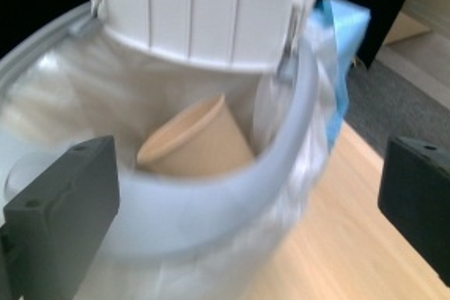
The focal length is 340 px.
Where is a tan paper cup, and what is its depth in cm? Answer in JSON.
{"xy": [197, 148], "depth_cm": 20.8}
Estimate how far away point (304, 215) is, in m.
0.413
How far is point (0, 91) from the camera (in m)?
0.203
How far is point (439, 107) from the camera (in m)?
1.479
